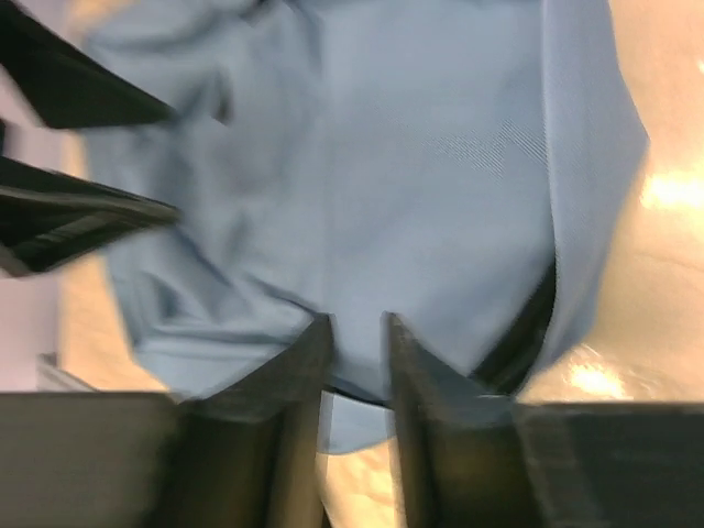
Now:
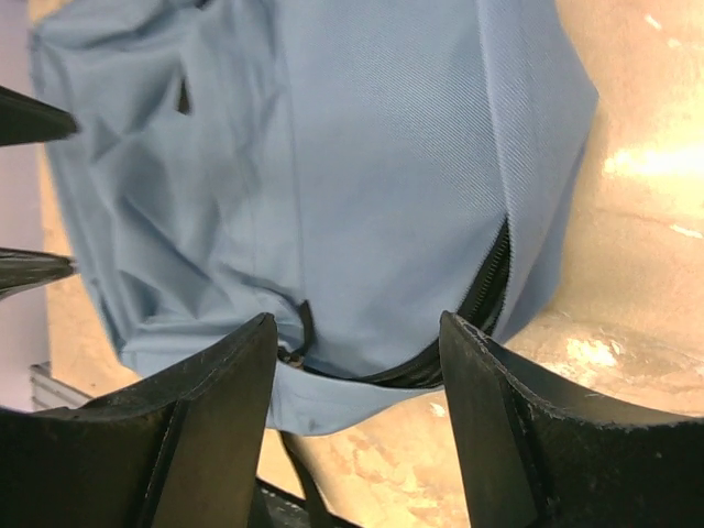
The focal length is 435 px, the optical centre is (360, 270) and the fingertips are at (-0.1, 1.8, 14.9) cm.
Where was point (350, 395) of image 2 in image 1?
[370, 417]
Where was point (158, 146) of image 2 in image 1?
[193, 151]
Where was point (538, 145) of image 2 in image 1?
[590, 187]
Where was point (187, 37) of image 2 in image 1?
[234, 50]
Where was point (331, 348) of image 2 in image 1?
[353, 367]
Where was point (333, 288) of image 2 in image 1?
[359, 306]
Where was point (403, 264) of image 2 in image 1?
[434, 290]
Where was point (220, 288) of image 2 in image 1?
[242, 297]
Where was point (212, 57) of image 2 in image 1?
[257, 72]
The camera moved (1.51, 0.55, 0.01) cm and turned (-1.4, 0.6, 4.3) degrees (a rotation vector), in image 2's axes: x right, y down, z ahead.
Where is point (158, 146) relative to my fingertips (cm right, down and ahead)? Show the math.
In image 1: (193, 151)
Lens distortion: small
With the camera's turn undone = (193, 151) rotated by (1.4, -0.6, -4.3) degrees = (178, 152)
Parallax in x = 178 - 158 = 20 px
Pixels from centre = 178 - 360 = -182 px
Depth = (focal length * move right - pixels from centre * move ahead) / parallax = (435 * 1.51 - (-182) * 0.01) / 20 = (656.85 - (-1.82)) / 20 = 658.67 / 20 = 32.9 cm
Right of the camera ≈ -15.5 cm
Down from the camera ≈ -9.5 cm
Offset = (right, down, depth) - fingertips = (-15.5, -9.5, 32.9) - (-0.1, 1.8, 14.9) = (-15.4, -11.3, 18.0) cm
Would the fingertips close on that exact spot? no
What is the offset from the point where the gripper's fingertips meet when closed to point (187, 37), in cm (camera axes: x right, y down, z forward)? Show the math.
In image 1: (234, 50)
Lens distortion: small
With the camera's turn undone = (234, 50) rotated by (1.4, -0.6, -4.3) degrees = (211, 46)
Parallax in x = 211 - 187 = 24 px
Pixels from centre = 211 - 360 = -149 px
Depth = (focal length * move right - pixels from centre * move ahead) / parallax = (435 * 1.51 - (-149) * 0.01) / 24 = (656.85 - (-1.49)) / 24 = 658.34 / 24 = 27.4 cm
Right of the camera ≈ -11.1 cm
Down from the camera ≈ -14.9 cm
Offset = (right, down, depth) - fingertips = (-11.1, -14.9, 27.4) - (-0.1, 1.8, 14.9) = (-11.0, -16.7, 12.5) cm
Would the fingertips close on that exact spot? no
